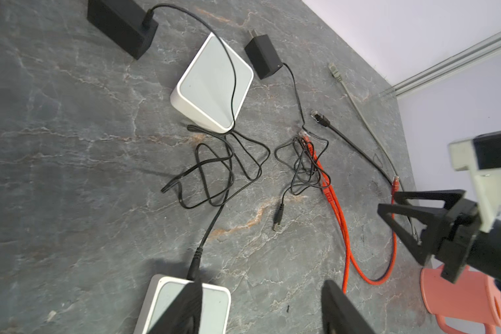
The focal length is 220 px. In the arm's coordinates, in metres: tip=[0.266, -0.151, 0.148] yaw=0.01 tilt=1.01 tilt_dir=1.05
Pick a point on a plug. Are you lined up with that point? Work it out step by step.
Plug: at (115, 13)
Going straight down, the gripper lands at: (163, 279)
Error right in the picture ≈ -0.073 m
Error up in the picture ≈ 0.197 m
Picture right, in the arm's axes = (cos(yaw), sin(yaw)) = (cos(0.01), sin(0.01)) = (1.000, 0.010)
Picture up, in the arm's axes = (-sin(yaw), cos(yaw)) = (-0.010, 1.000)
Move = error right * picture right + error up * picture up = -0.073 * (1.000, 0.010) + 0.197 * (-0.010, 1.000) = (-0.075, 0.196) m
Target = tip + move = (0.266, -0.151) + (-0.075, 0.196) = (0.191, 0.045) m
Distance to move = sqrt((-0.075)^2 + 0.196^2) = 0.210 m
Lined up (within 0.02 m)? 0.210 >= 0.02, so no
